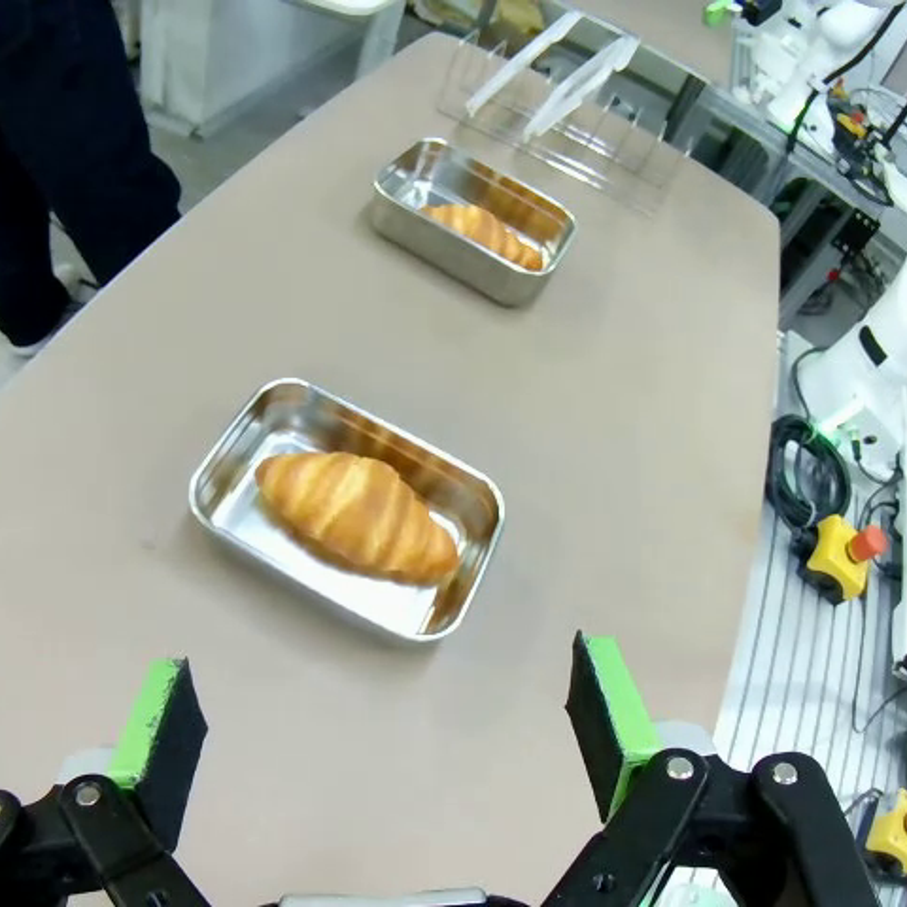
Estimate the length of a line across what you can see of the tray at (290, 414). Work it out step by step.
Actual size ≈ 19.2 cm
Edges: (217, 442), (479, 577)
Size in the image = √((479 − 217)² + (577 − 442)²) = 295 px
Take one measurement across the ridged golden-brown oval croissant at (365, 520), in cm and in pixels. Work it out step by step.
Actual size ≈ 12.7 cm
Edges: (292, 454), (432, 581)
Size in the image = √((432 − 292)² + (581 − 454)²) = 189 px
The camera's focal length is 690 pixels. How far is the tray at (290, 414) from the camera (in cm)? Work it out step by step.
Distance = focal length × actual size ÷ size in the image = 690 × 19.2 ÷ 295 = 44.9 cm
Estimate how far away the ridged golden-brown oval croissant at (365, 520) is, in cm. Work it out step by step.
Distance = focal length × actual size ÷ size in the image = 690 × 12.7 ÷ 189 = 46.4 cm
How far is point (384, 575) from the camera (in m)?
0.454
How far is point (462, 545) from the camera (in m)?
0.472
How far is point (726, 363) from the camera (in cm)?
66.2
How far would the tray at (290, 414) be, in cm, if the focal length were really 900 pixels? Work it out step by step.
Distance = focal length × actual size ÷ size in the image = 900 × 19.2 ÷ 295 = 58.6 cm
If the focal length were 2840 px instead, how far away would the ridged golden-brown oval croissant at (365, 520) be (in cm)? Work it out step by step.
Distance = focal length × actual size ÷ size in the image = 2840 × 12.7 ÷ 189 = 190.8 cm
